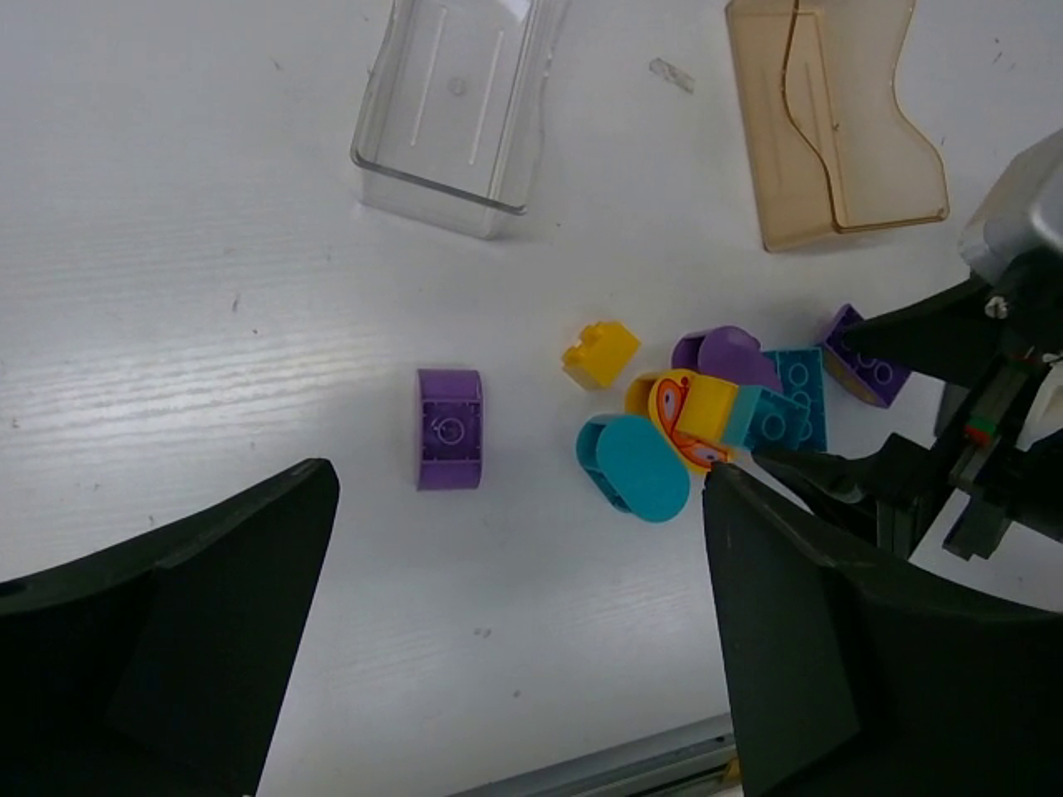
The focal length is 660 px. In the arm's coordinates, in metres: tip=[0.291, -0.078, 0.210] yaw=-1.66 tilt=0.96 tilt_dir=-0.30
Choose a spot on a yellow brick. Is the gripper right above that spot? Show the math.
Yellow brick: at (607, 347)
Going straight down, the gripper lands at: (416, 452)
Error right in the image ≈ 0.096 m
Error up in the image ≈ 0.055 m
Image right, in the arm's axes = (cos(yaw), sin(yaw)) = (cos(-1.66), sin(-1.66)) = (-0.089, -0.996)
Image up, in the arm's axes = (-sin(yaw), cos(yaw)) = (0.996, -0.089)
Move = error right × image right + error up × image up = 0.096 × (-0.089, -0.996) + 0.055 × (0.996, -0.089) = (0.046, -0.101) m
Target = tip + move = (0.291, -0.078) + (0.046, -0.101) = (0.337, -0.179) m
Distance to move = √(0.046² + (-0.101)²) = 0.111 m
Lined up (within 0.02 m)? 0.111 ≥ 0.02, so no
